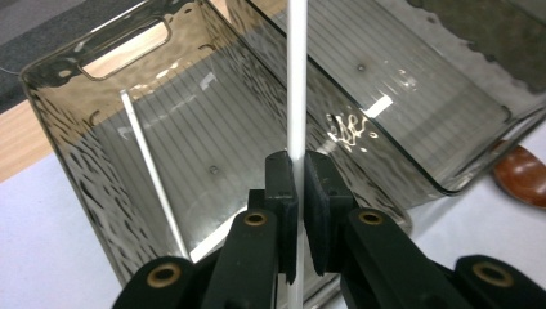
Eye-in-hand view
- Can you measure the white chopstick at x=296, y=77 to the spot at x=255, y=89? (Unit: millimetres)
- 181 mm
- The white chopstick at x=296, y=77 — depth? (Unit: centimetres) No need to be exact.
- 9 cm
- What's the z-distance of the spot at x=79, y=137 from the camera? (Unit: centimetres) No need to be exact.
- 23 cm
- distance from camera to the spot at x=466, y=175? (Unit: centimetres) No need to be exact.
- 18 cm
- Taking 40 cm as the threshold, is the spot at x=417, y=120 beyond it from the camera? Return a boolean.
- false
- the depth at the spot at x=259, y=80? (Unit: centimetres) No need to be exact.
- 24 cm
